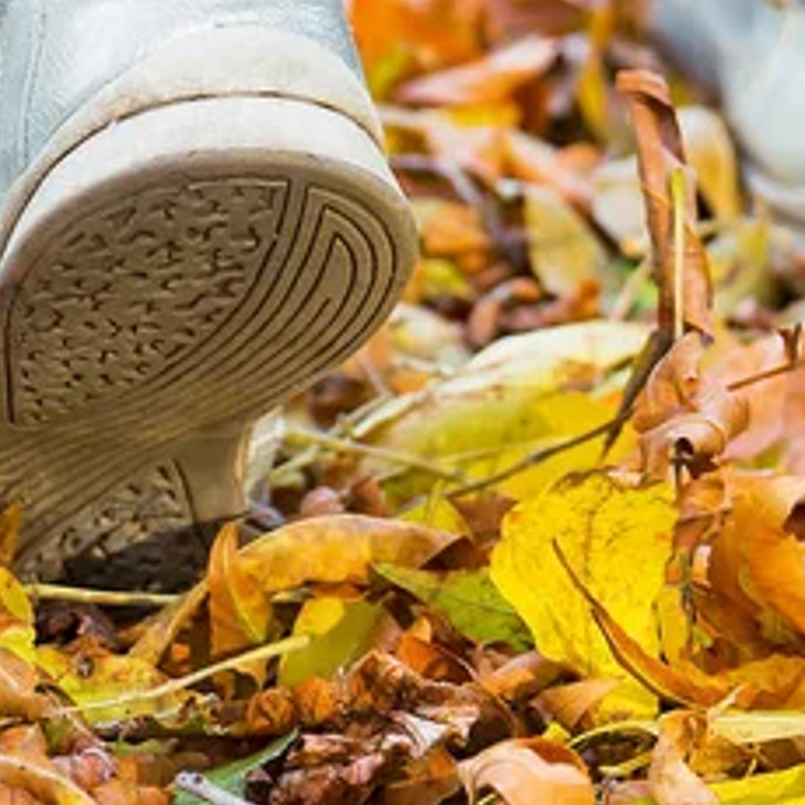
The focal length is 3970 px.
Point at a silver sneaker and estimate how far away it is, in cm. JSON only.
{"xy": [96, 211], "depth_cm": 80.6}
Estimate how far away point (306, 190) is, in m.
0.809
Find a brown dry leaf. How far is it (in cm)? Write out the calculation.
Location: (670, 211)
Opposite edges: (645, 71), (691, 330)
Apparent size = sqrt((691 - 645)^2 + (330 - 71)^2) = 263 px
Physical size: about 5.8 cm
Distance = focal length * physical size / apparent size = 3970 * 5.8 / 263 = 87.6 cm
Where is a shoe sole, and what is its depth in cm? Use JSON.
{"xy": [148, 330], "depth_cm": 82.8}
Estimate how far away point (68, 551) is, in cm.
90.9
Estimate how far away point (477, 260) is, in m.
1.151
